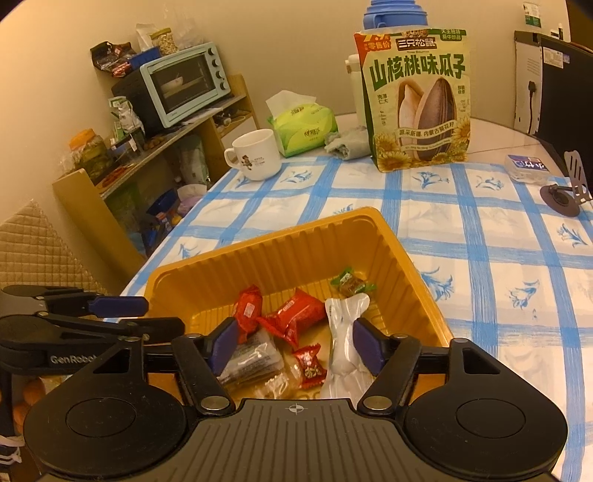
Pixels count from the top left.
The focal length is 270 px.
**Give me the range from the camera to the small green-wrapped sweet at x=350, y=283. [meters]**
0.286 meters

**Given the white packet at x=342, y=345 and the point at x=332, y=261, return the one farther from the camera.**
the point at x=332, y=261

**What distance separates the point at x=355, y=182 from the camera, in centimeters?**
44.6 centimeters

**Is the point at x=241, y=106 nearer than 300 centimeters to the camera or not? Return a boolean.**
true

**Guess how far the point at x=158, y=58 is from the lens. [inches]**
30.8 inches

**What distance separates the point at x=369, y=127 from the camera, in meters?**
0.420 meters

